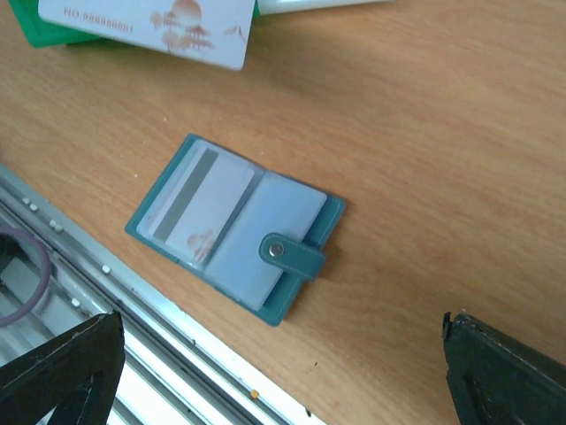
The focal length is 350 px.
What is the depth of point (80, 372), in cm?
7.6
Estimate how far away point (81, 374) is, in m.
0.076
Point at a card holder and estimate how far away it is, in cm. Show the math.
Location: (244, 226)
Endpoints: (203, 279), (272, 172)
Size in the image = sqrt((272 - 203)**2 + (279 - 172)**2) = 127 px
Actual size ~ 9.9 cm
Distance from the camera = focal length * actual size / size in the image = 350 * 9.9 / 127 = 27.3 cm
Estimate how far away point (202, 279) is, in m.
0.268
